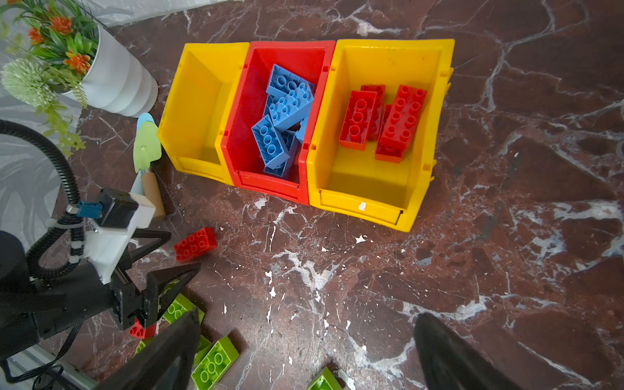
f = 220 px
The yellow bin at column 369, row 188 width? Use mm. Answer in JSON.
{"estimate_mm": 118}
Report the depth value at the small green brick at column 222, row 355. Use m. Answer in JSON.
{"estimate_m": 0.300}
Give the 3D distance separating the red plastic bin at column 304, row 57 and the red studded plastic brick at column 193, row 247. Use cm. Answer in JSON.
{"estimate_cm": 30.1}
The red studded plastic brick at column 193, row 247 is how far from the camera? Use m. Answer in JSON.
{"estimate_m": 0.342}
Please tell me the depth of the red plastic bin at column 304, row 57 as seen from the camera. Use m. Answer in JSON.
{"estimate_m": 0.282}
